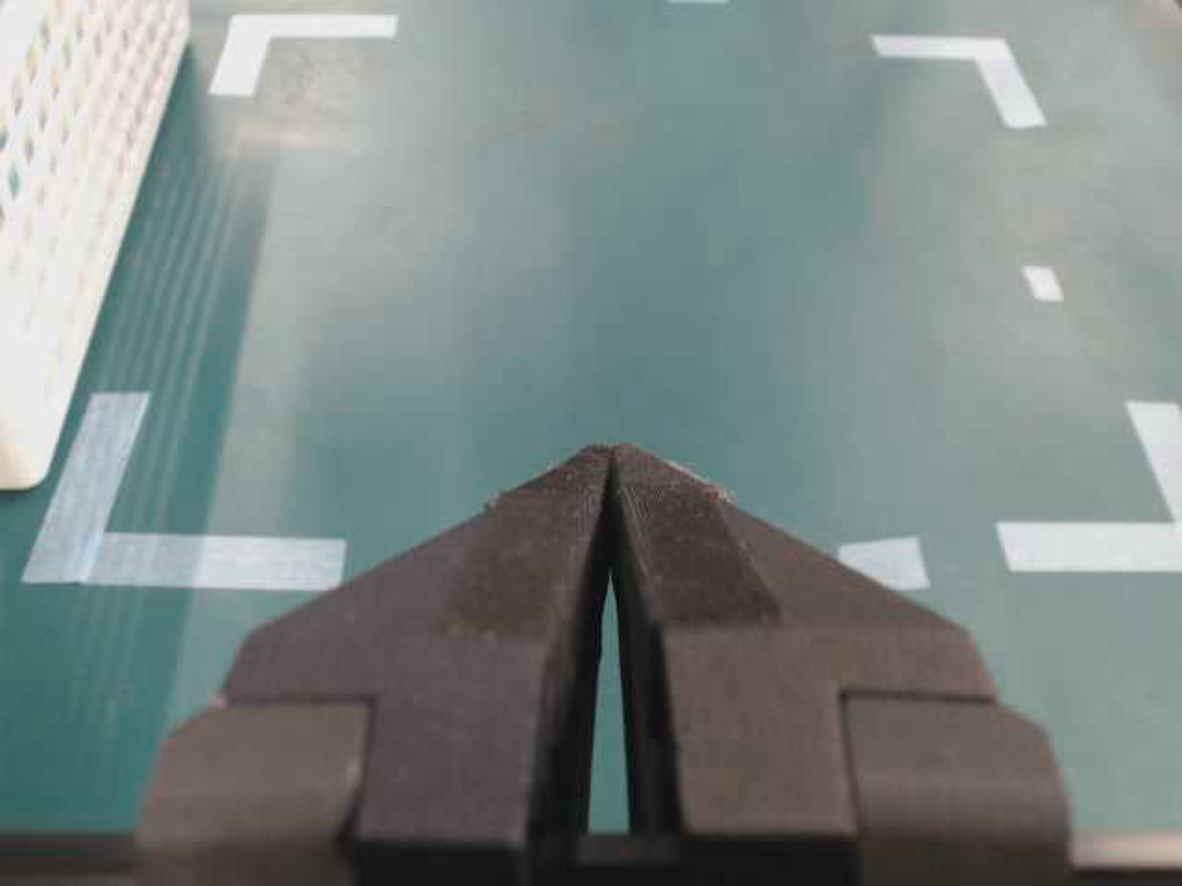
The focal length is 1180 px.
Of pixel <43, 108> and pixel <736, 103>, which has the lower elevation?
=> pixel <736, 103>
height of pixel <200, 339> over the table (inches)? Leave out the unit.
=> 0.0
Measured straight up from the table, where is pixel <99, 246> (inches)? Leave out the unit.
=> 0.6
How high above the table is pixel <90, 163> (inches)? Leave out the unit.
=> 1.6
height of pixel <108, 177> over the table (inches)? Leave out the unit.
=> 1.1
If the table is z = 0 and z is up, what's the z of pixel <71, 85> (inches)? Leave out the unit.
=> 2.7
